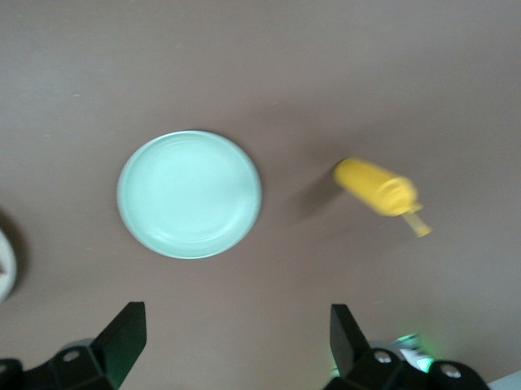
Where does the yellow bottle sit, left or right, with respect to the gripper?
For the yellow bottle, it's right.
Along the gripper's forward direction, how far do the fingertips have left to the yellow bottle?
23.2 cm forward.
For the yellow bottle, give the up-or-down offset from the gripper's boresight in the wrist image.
3.8 cm up relative to the gripper axis.
